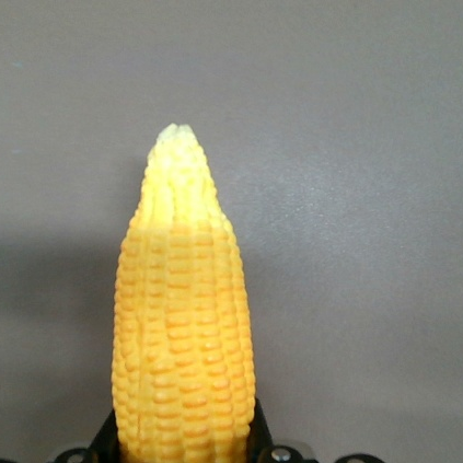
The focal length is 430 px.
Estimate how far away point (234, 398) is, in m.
0.13
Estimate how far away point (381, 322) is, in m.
0.19
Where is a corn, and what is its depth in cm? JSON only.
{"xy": [184, 382], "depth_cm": 12.2}
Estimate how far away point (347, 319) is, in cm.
19.0
